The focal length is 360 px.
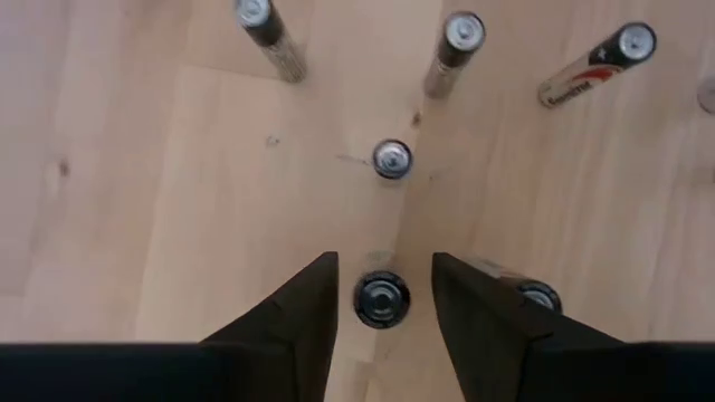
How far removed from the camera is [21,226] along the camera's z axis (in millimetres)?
145

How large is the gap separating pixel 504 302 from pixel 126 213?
5.58 inches

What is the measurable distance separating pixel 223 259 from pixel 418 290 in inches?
3.00

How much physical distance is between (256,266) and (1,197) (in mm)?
108

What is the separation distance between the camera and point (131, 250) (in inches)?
5.62

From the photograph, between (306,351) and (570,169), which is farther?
(570,169)

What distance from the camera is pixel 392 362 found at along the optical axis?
0.455 feet

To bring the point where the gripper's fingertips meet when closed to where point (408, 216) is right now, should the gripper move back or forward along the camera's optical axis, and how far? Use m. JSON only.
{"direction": "forward", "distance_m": 0.028}

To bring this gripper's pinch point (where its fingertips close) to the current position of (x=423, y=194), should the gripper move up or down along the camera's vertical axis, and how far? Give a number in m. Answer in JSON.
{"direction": "up", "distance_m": 0.023}

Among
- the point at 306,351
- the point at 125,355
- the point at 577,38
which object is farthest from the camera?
the point at 577,38

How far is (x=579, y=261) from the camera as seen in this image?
0.135m

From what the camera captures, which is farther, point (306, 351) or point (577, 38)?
point (577, 38)

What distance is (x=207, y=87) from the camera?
14.1 centimetres

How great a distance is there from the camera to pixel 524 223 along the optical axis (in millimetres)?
136

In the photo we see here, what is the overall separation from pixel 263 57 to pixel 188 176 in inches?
2.16

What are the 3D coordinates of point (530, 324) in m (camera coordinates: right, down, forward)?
(0.030, 0.021, 0.064)

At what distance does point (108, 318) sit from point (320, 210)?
96 mm

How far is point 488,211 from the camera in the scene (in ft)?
0.447

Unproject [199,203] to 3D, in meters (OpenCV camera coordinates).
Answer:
(-0.063, 0.000, 0.141)

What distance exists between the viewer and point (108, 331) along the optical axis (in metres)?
0.144

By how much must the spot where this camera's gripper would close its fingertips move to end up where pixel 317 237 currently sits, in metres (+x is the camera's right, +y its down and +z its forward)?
(-0.027, -0.006, 0.030)

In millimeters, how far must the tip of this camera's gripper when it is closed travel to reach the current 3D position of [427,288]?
34

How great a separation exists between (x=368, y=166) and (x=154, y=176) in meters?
0.084

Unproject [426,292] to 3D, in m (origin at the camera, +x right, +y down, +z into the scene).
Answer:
(0.025, 0.033, 0.138)

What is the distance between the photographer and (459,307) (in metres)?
0.085

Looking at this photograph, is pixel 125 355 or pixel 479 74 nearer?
pixel 125 355

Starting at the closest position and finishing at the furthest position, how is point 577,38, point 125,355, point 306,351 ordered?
point 125,355 → point 306,351 → point 577,38
